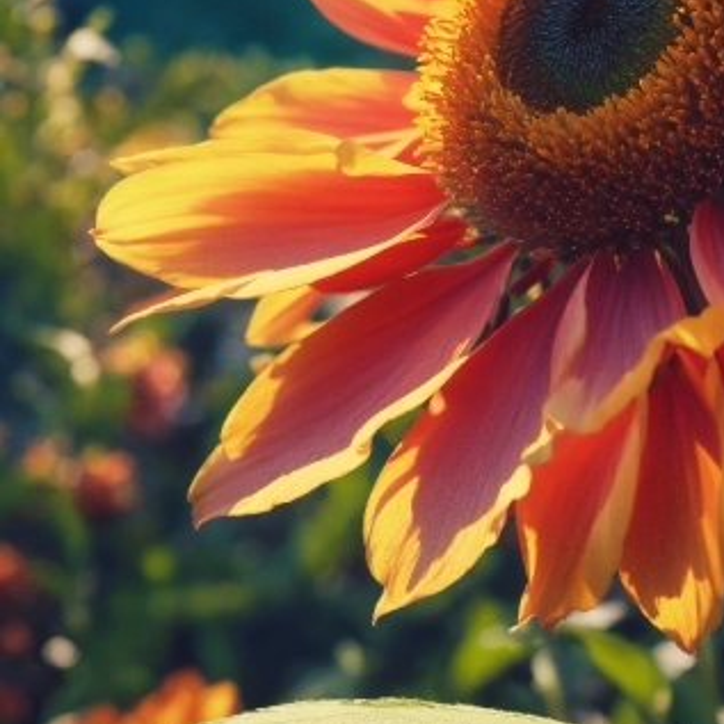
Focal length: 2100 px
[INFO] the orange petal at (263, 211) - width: 17 mm
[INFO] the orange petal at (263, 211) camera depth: 246 mm
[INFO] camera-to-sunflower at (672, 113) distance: 237 mm
